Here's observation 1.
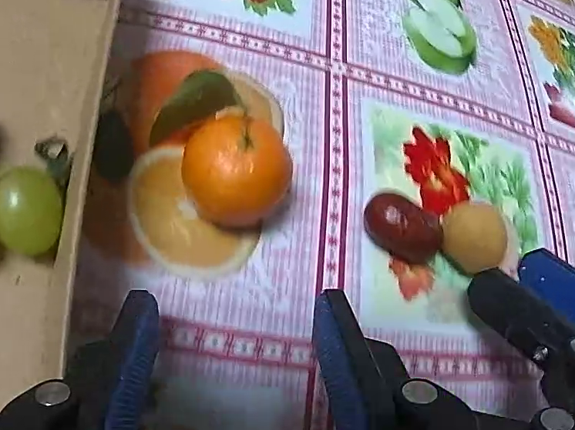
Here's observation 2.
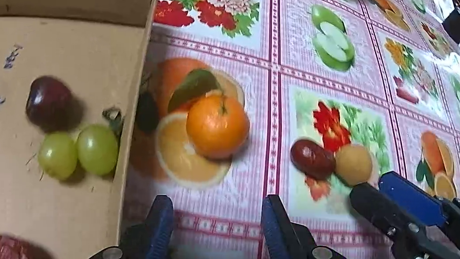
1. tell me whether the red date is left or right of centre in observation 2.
right
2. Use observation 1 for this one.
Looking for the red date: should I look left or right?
right
